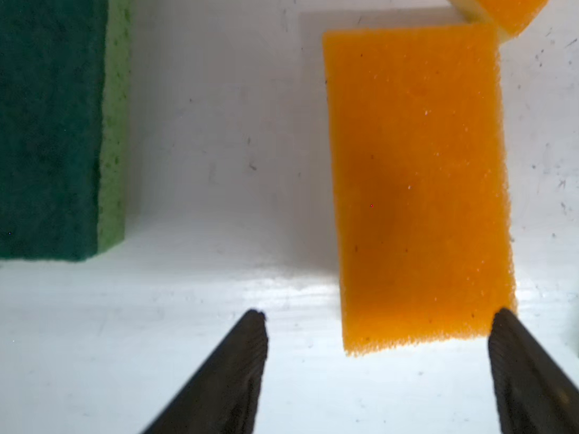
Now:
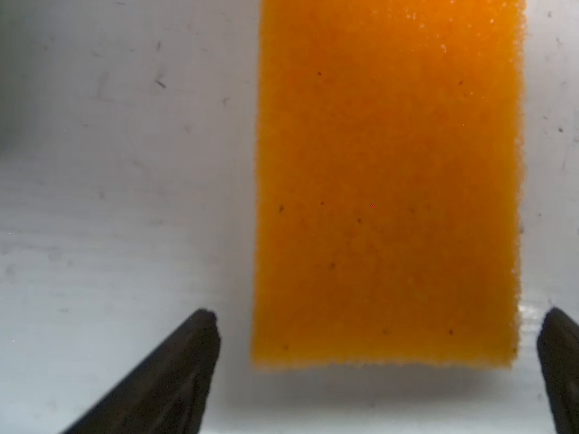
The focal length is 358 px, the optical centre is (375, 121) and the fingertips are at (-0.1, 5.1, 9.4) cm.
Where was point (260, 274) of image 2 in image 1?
[345, 293]
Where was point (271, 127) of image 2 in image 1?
[344, 195]
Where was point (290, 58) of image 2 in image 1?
[351, 149]
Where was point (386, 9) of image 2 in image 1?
[411, 110]
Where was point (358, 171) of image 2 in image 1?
[403, 218]
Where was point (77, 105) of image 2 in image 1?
[195, 189]
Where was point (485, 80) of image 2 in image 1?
[481, 149]
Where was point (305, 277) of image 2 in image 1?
[375, 292]
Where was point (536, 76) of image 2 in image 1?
[513, 131]
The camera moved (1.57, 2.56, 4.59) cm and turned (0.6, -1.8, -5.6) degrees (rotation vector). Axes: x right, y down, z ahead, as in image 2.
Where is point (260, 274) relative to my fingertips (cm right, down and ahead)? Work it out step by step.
Same point in image 1: (345, 293)
Lens distortion: small
With the camera's turn undone = (345, 293) rotated by (-0.6, 1.8, 5.6) degrees = (339, 294)
Parallax in x = 339 - 260 = 79 px
Pixels from centre = 339 - 375 = -36 px
Depth = (focal length * move right - pixels from centre * move ahead) / parallax = (358 * 1.57 - (-36) * 4.59) / 79 = (562.06 - (-165.24)) / 79 = 727.3 / 79 = 9.2 cm
Right of the camera ≈ -3.0 cm
Down from the camera ≈ 3.7 cm
Offset = (right, down, depth) - fingertips = (-3.0, 3.7, 9.2) - (-0.1, 5.1, 9.4) = (-2.9, -1.4, -0.2) cm
If I closed now, would that point be between the fingertips? maybe
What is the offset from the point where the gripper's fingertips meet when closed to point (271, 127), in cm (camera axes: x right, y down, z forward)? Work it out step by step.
Same point in image 1: (344, 195)
Lens distortion: small
With the camera's turn undone = (344, 195) rotated by (-0.6, 1.8, 5.6) degrees = (348, 196)
Parallax in x = 348 - 271 = 77 px
Pixels from centre = 348 - 375 = -27 px
Depth = (focal length * move right - pixels from centre * move ahead) / parallax = (358 * 1.57 - (-27) * 4.59) / 77 = (562.06 - (-123.93)) / 77 = 685.99 / 77 = 8.9 cm
Right of the camera = (x - centre x) * depth / focal length = (271 - 375) * 8.9 / 358 = -2.6 cm
Down from the camera = (y - centre y) * depth / focal length = (127 - 121) * 8.9 / 358 = 0.1 cm
Offset = (right, down, depth) - fingertips = (-2.6, 0.1, 8.9) - (-0.1, 5.1, 9.4) = (-2.5, -5.0, -0.5) cm
If I closed now, would that point be between the fingertips? no
